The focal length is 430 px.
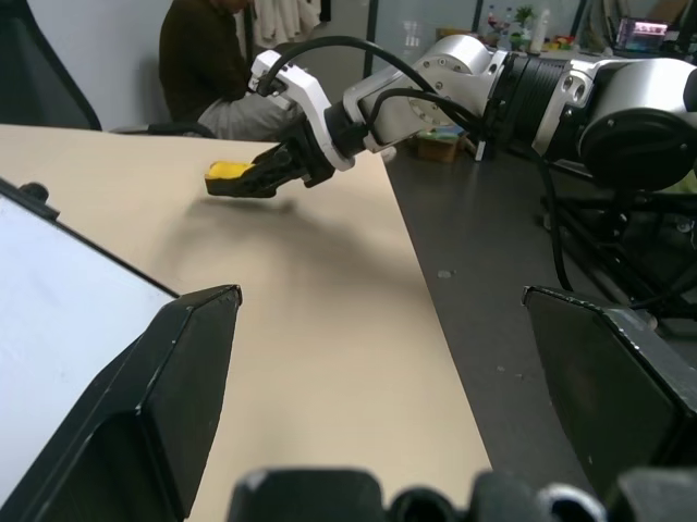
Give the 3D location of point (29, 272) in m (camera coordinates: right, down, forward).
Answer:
(-0.146, 0.004, 0.194)

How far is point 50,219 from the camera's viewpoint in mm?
220

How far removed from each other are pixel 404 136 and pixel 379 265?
10.8 cm

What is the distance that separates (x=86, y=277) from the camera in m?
0.214

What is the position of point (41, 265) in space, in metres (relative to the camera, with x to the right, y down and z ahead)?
(-0.144, 0.001, 0.200)

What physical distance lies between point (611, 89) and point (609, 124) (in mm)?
26

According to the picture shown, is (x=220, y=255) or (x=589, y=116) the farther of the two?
(x=220, y=255)

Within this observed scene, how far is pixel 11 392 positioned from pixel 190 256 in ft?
0.603

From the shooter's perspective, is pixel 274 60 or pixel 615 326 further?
pixel 274 60

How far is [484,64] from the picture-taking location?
29.6 centimetres

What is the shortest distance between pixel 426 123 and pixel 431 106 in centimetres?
1.6

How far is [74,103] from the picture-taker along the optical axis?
80.6cm

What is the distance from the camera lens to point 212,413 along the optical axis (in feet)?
0.268

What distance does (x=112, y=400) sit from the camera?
0.059 m

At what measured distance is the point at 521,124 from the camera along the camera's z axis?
0.296 metres

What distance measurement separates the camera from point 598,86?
0.278 m

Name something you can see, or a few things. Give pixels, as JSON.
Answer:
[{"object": "seated person", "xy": [208, 56]}]
